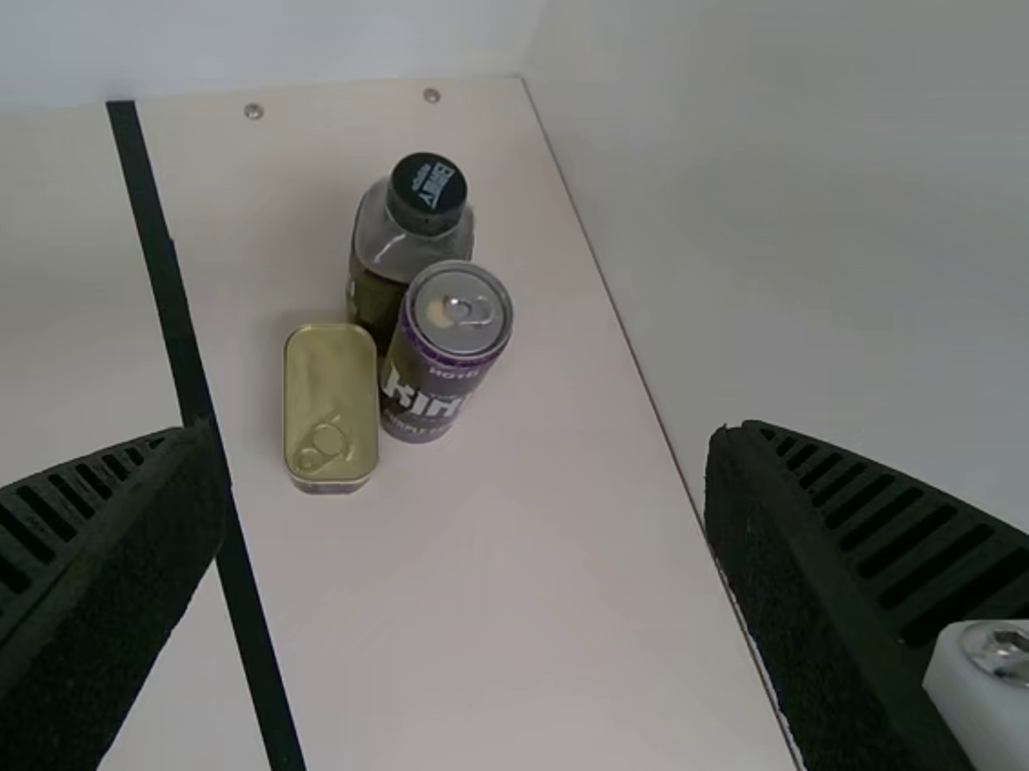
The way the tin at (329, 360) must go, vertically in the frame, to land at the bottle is up.
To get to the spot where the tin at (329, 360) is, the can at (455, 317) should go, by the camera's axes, 84 millimetres left, 18 millimetres down and 82 millimetres forward.
